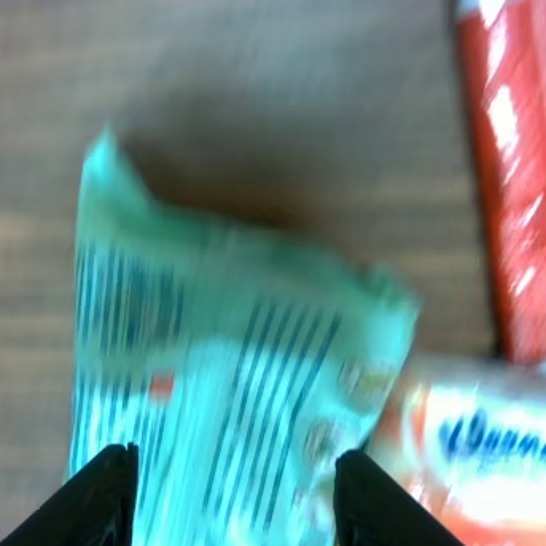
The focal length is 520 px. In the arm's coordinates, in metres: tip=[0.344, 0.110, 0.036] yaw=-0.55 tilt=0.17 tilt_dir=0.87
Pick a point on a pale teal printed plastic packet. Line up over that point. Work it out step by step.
Pale teal printed plastic packet: at (241, 341)
Where the gripper would land: (236, 421)
Error right in the picture ≈ 0.001 m
Error up in the picture ≈ 0.019 m
Picture right, in the arm's axes = (cos(yaw), sin(yaw)) = (cos(-0.55), sin(-0.55)) = (0.853, -0.523)
Picture up, in the arm's axes = (-sin(yaw), cos(yaw)) = (0.523, 0.853)
Move = error right * picture right + error up * picture up = 0.001 * (0.853, -0.523) + 0.019 * (0.523, 0.853) = (0.011, 0.016) m
New position = tip + move = (0.344, 0.110) + (0.011, 0.016) = (0.355, 0.126) m
Distance to move = sqrt(0.011^2 + 0.016^2) = 0.019 m
Lined up to begin with (within 0.02 m)? 0.019 < 0.02, so yes
